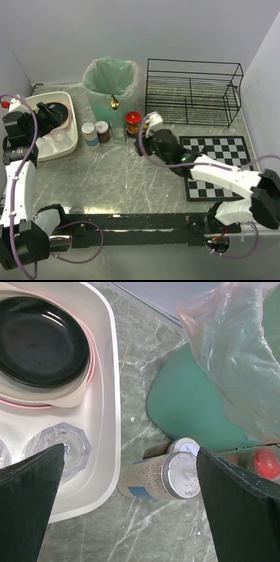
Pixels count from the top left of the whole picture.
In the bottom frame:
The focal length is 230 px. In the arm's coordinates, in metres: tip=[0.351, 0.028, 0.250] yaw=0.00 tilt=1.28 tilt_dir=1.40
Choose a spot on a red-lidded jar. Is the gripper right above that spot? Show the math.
Red-lidded jar: pixel (265, 461)
Where the gripper would land: (72, 475)
Gap right in the picture ≈ 0.299 m
Gap up in the picture ≈ 0.038 m
Picture right, in the arm's axes = (cos(yaw), sin(yaw)) = (cos(0.00), sin(0.00)) = (1.000, 0.000)
Picture up, in the arm's axes = (-sin(yaw), cos(yaw)) = (0.000, 1.000)
Move = gap right · picture right + gap up · picture up = 0.299 · (1.000, 0.000) + 0.038 · (0.000, 1.000) = (0.299, 0.038) m
Target = tip + move = (0.351, 0.028) + (0.299, 0.038) = (0.650, 0.066) m
Length of the move = √(0.299² + 0.038²) = 0.301 m
Lined up (within 0.02 m)? 0.301 ≥ 0.02, so no
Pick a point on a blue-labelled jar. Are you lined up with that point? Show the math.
Blue-labelled jar: pixel (154, 477)
Where the gripper would land: (72, 475)
Gap right in the picture ≈ 0.094 m
Gap up in the picture ≈ 0.001 m
Picture right, in the arm's axes = (cos(yaw), sin(yaw)) = (cos(0.00), sin(0.00)) = (1.000, 0.000)
Picture up, in the arm's axes = (-sin(yaw), cos(yaw)) = (0.000, 1.000)
Move = gap right · picture right + gap up · picture up = 0.094 · (1.000, 0.000) + 0.001 · (0.000, 1.000) = (0.094, 0.001) m
Target = tip + move = (0.351, 0.028) + (0.094, 0.001) = (0.445, 0.029) m
Length of the move = √(0.094² + 0.001²) = 0.094 m
Lined up (within 0.02 m)? 0.094 ≥ 0.02, so no
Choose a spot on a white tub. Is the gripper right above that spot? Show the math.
White tub: pixel (105, 398)
Where the gripper would land: (72, 475)
Gap right in the picture ≈ 0.046 m
Gap up in the picture ≈ 0.125 m
Picture right, in the arm's axes = (cos(yaw), sin(yaw)) = (cos(0.00), sin(0.00)) = (1.000, 0.000)
Picture up, in the arm's axes = (-sin(yaw), cos(yaw)) = (0.000, 1.000)
Move = gap right · picture right + gap up · picture up = 0.046 · (1.000, 0.000) + 0.125 · (0.000, 1.000) = (0.046, 0.125) m
Target = tip + move = (0.351, 0.028) + (0.046, 0.125) = (0.397, 0.153) m
Length of the move = √(0.046² + 0.125²) = 0.133 m
Lined up (within 0.02 m)? 0.133 ≥ 0.02, so no
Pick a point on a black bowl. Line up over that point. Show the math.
Black bowl: pixel (34, 340)
Where the gripper would land: (72, 475)
Gap right in the picture ≈ -0.070 m
Gap up in the picture ≈ 0.203 m
Picture right, in the arm's axes = (cos(yaw), sin(yaw)) = (cos(0.00), sin(0.00)) = (1.000, 0.000)
Picture up, in the arm's axes = (-sin(yaw), cos(yaw)) = (0.000, 1.000)
Move = gap right · picture right + gap up · picture up = -0.070 · (1.000, 0.000) + 0.203 · (0.000, 1.000) = (-0.070, 0.203) m
Target = tip + move = (0.351, 0.028) + (-0.070, 0.203) = (0.281, 0.231) m
Length of the move = √((-0.070)² + 0.203²) = 0.215 m
Lined up to begin with (within 0.02 m)? 0.215 ≥ 0.02, so no
